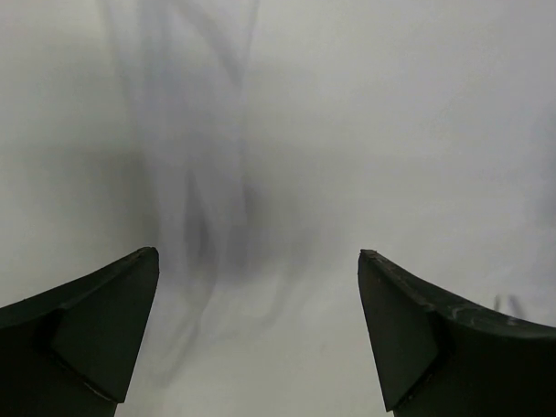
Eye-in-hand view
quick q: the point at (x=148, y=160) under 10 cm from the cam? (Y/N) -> N
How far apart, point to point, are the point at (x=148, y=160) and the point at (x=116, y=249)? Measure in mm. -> approx. 68 mm
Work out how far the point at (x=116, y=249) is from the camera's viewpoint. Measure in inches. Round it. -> approx. 9 in
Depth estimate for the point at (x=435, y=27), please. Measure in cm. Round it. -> approx. 22 cm
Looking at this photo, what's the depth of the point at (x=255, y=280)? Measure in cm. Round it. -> approx. 27 cm
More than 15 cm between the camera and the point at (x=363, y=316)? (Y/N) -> Y
